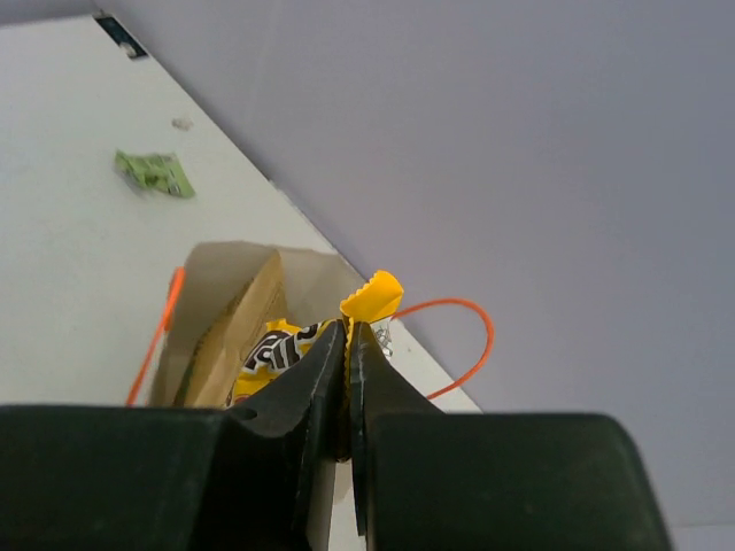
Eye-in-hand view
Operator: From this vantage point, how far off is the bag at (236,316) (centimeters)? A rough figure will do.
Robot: 33 centimeters
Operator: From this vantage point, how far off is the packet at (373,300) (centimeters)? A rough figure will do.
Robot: 15 centimeters
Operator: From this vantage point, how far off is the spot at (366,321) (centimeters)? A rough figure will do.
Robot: 15 centimeters
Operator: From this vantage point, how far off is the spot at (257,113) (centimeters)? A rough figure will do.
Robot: 69 centimeters
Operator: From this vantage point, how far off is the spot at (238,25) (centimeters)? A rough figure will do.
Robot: 62 centimeters
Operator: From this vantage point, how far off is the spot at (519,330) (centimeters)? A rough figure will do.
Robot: 57 centimeters
